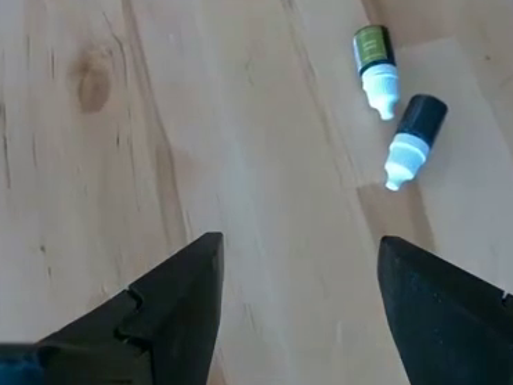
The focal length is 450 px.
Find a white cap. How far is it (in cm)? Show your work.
Location: (408, 150)
Endpoints: (390, 189), (416, 137)
Size in pixels = sqrt((416 - 390)^2 + (189 - 137)^2) = 58 px
True size: about 2.7 cm
Depth = focal length * true size / size in pixels = 450 * 2.7 / 58 = 20.9 cm
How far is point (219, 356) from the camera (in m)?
0.195
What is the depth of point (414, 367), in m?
0.089
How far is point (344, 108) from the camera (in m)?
0.233
